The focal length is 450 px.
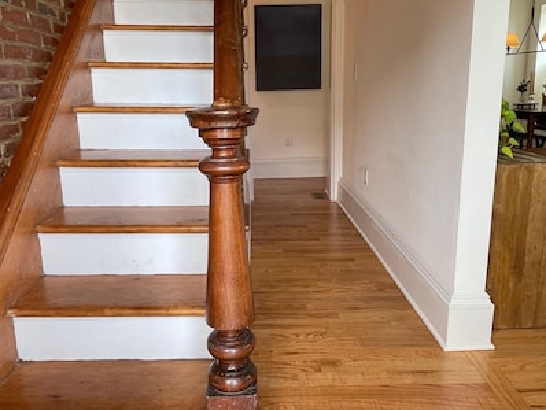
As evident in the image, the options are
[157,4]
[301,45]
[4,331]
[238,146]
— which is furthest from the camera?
[301,45]

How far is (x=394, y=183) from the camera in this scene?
265 cm

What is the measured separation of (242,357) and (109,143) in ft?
4.20

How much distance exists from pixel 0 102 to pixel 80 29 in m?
0.63

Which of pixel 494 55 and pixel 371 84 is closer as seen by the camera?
pixel 494 55

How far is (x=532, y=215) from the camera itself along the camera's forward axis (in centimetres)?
195

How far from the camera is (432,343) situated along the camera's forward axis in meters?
1.96

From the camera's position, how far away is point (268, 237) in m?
3.24

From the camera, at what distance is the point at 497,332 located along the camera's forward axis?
6.74ft

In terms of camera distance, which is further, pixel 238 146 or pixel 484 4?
pixel 484 4

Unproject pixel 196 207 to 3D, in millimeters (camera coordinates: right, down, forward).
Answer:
(-323, 9, 1896)

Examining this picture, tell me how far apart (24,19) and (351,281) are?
200 centimetres

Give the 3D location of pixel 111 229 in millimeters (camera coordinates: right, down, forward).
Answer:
(-590, 88, 1636)

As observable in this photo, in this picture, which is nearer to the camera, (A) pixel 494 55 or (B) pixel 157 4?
(A) pixel 494 55

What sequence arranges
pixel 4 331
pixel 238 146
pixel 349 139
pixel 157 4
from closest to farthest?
1. pixel 238 146
2. pixel 4 331
3. pixel 157 4
4. pixel 349 139

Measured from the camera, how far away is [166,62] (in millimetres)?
2312

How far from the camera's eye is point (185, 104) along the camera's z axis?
7.23 ft

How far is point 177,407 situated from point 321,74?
4.27 metres

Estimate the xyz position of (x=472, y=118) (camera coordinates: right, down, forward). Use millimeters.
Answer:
(757, -331, 1709)

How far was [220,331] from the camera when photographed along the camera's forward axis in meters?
1.21

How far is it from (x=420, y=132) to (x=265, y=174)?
315 centimetres

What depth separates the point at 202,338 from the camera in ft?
5.01

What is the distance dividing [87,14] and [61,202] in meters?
0.88
